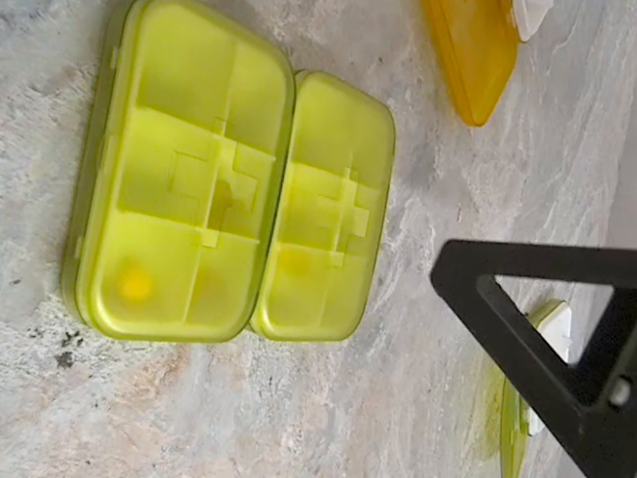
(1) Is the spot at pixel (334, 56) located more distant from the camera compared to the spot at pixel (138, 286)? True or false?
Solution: True
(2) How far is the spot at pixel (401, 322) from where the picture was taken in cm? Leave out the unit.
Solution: 34.5
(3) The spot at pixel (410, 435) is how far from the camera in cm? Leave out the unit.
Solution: 37.2
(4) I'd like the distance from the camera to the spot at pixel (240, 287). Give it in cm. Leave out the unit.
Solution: 21.6
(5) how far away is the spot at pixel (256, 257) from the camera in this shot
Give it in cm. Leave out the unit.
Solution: 22.0
